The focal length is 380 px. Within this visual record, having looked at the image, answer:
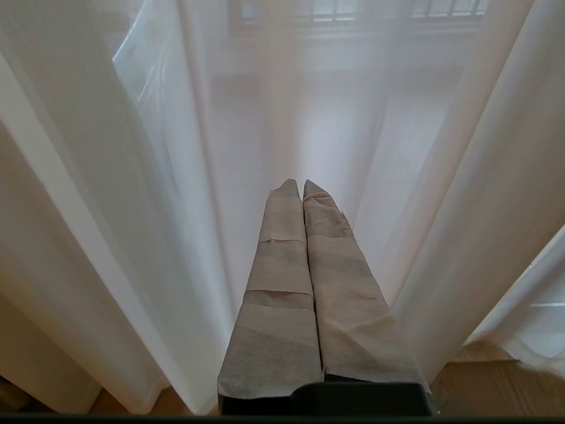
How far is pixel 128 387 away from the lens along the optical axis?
949 mm

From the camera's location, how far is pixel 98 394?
104.6cm

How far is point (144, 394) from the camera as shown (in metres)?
1.001

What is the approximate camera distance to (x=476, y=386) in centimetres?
107.7

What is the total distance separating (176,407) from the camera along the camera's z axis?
103.4 cm

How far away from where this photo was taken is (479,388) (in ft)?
3.528
